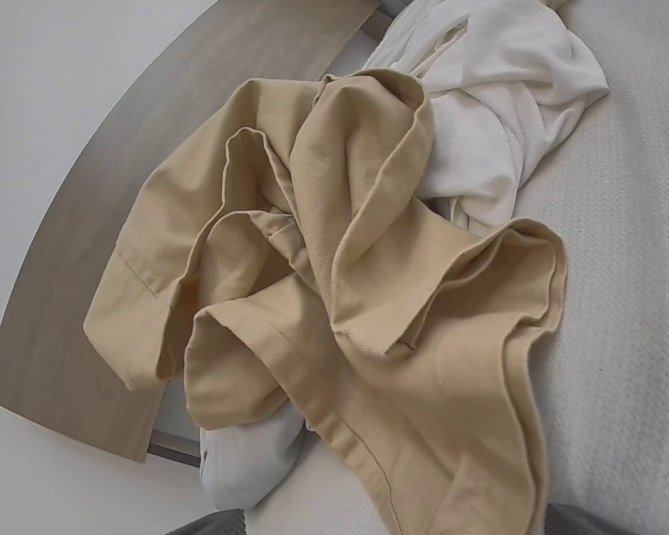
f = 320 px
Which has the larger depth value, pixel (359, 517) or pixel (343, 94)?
pixel (343, 94)
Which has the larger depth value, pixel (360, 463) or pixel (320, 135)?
pixel (320, 135)
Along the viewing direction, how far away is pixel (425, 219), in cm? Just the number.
13.2
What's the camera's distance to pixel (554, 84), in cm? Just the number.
11.8
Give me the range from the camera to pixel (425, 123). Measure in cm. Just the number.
13.4
